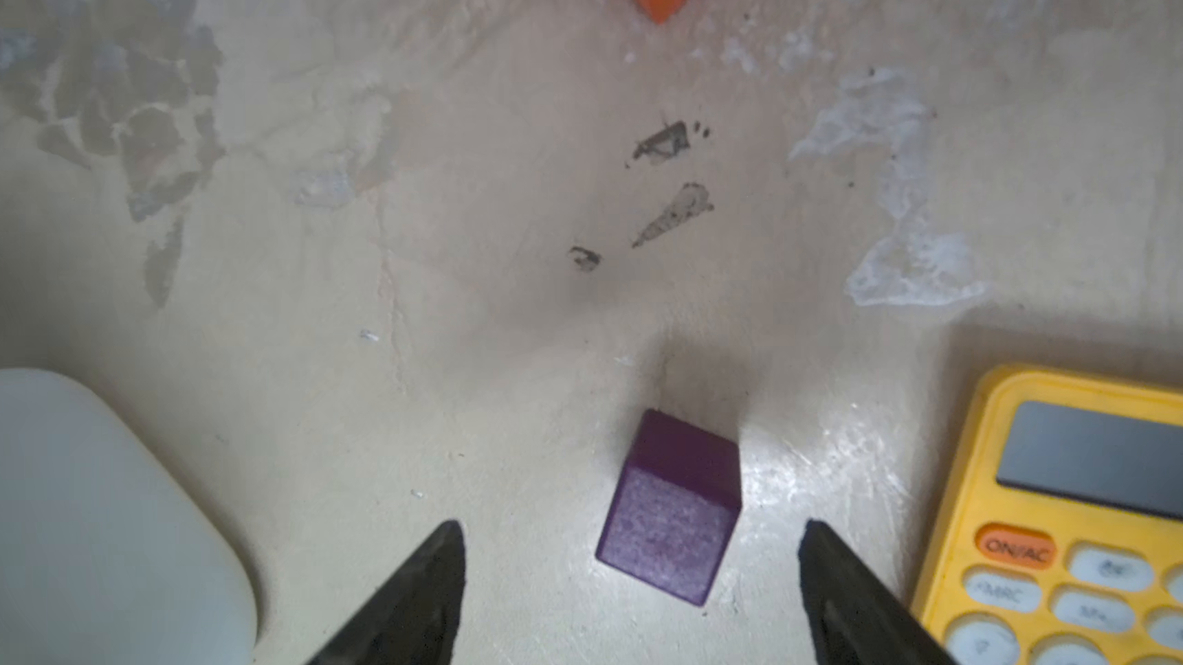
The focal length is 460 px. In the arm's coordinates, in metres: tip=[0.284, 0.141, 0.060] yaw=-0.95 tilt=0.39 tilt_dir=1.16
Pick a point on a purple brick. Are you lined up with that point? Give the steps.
Purple brick: at (670, 508)
Spot straight below the gripper: (652, 505)
Error right in the picture ≈ 0.005 m
Error up in the picture ≈ 0.000 m
Picture right, in the arm's axes = (cos(yaw), sin(yaw)) = (cos(-0.95), sin(-0.95)) = (0.582, -0.813)
Picture up, in the arm's axes = (-sin(yaw), cos(yaw)) = (0.813, 0.582)
Move = error right · picture right + error up · picture up = 0.005 · (0.582, -0.813) + 0.000 · (0.813, 0.582) = (0.003, -0.004) m
Goal = tip + move = (0.284, 0.141) + (0.003, -0.004) = (0.287, 0.137) m
Length of the move = √(0.003² + (-0.004)²) = 0.005 m
Lined up (within 0.02 m)? 0.005 < 0.02, so yes
